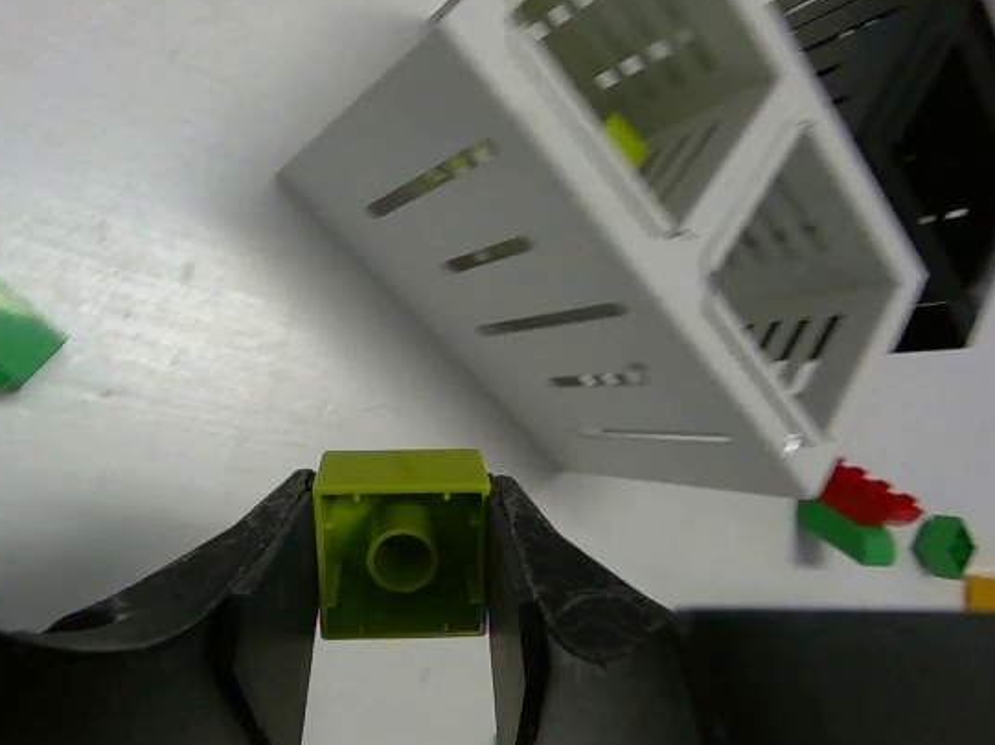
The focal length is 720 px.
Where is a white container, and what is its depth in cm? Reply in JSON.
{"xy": [679, 315], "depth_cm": 20.7}
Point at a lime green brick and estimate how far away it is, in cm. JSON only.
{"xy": [869, 545], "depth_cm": 40.6}
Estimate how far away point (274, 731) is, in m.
0.096
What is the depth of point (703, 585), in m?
0.399
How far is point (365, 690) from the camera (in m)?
0.297
